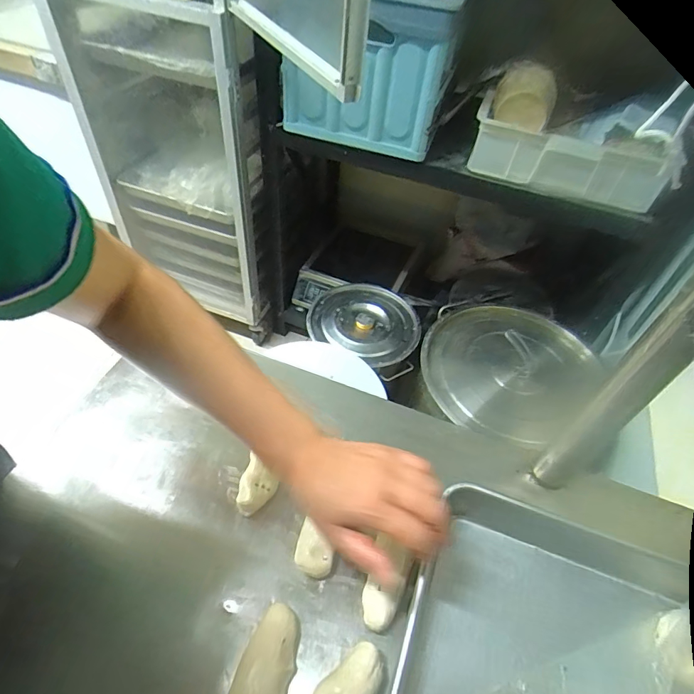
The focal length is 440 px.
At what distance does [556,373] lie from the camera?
105.6cm

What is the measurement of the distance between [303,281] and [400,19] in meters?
0.840

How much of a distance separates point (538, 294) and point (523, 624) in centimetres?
112.5

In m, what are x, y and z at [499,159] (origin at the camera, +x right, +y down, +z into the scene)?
(0.331, -0.406, 0.955)

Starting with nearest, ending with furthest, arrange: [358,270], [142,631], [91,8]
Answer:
[142,631], [91,8], [358,270]

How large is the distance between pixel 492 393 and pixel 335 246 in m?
0.957

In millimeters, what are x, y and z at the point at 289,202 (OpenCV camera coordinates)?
(-218, -543, 1655)

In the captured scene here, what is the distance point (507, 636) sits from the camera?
1.259ft

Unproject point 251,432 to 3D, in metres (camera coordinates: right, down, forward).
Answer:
(-0.077, 0.069, 0.355)

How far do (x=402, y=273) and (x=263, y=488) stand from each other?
4.456ft

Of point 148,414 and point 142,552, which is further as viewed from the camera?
point 148,414

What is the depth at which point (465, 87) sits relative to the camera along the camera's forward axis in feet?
3.608

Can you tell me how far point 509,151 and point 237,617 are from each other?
96.1cm

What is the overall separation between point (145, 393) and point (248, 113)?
863mm

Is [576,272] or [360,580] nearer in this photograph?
[360,580]

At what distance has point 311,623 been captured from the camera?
378 millimetres

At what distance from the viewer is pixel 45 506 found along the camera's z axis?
41.0cm

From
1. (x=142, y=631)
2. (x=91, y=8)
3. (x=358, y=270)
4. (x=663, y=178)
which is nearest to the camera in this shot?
(x=142, y=631)

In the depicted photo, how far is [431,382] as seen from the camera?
1056 mm

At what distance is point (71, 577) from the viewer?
1.266ft

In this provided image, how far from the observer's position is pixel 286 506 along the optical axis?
0.443 metres

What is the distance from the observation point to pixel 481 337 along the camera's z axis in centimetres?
111.8

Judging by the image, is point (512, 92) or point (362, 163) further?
point (362, 163)
